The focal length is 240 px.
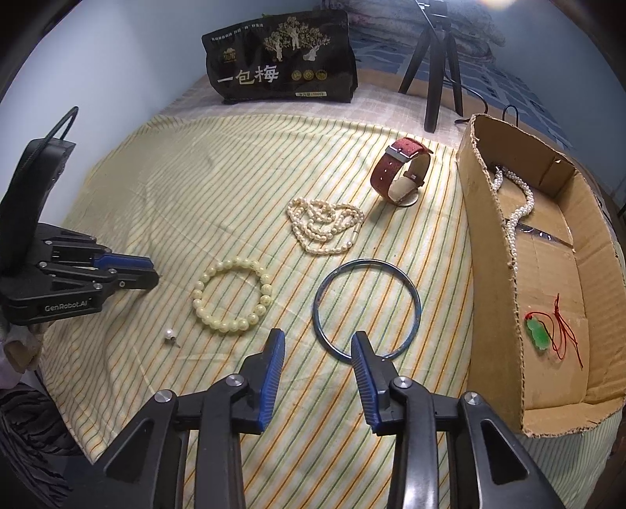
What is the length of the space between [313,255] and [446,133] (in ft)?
0.82

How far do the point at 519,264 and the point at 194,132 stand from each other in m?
0.42

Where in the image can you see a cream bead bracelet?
(231, 295)

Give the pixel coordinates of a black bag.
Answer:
(280, 65)

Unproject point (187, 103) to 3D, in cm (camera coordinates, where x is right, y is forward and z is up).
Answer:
(-26.9, 36.2, 35.6)

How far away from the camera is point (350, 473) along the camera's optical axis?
107mm

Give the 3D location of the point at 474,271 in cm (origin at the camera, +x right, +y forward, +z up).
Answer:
(11.6, 14.9, 0.0)

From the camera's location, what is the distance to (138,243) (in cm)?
19.8

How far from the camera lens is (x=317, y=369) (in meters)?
0.14

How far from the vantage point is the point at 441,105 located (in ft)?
0.92

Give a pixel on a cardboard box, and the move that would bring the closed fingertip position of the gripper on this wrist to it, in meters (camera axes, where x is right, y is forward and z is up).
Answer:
(490, 274), offset (0.103, -0.014, 0.035)

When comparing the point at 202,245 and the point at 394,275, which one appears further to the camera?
the point at 202,245

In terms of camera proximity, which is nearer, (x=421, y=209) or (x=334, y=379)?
(x=334, y=379)

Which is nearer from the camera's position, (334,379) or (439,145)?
(334,379)

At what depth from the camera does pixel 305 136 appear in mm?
238

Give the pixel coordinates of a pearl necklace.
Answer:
[322, 226]

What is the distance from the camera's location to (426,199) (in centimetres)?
18.9

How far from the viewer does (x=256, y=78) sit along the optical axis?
0.890 ft

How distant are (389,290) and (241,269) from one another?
107 millimetres

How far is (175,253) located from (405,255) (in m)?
0.19

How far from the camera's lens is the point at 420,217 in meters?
0.18

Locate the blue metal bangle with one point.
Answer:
(367,309)

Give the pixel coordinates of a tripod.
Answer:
[434,58]
